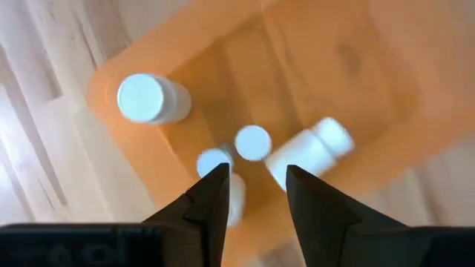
I'm trying to aim at the basket at [357, 67] — tell me the sideways and up/down shift.
Answer:
0.100 m right, then 0.039 m up
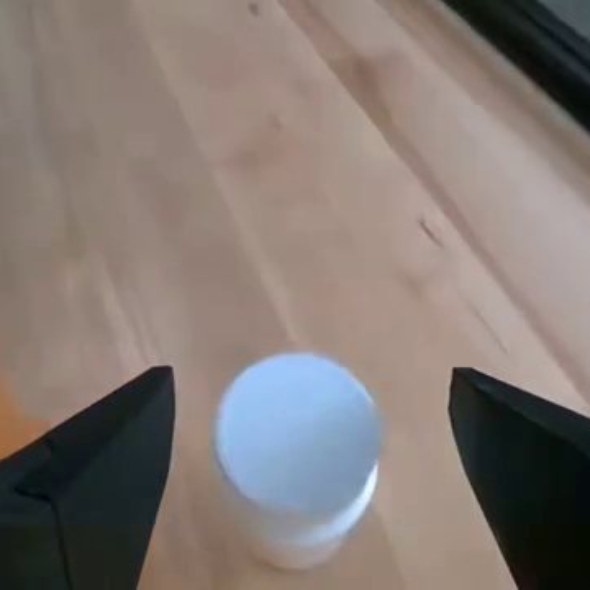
I'm trying to aim at the cap at [294, 430] — tell me the sideways and up/down shift.
Answer:
0.006 m left, then 0.009 m down
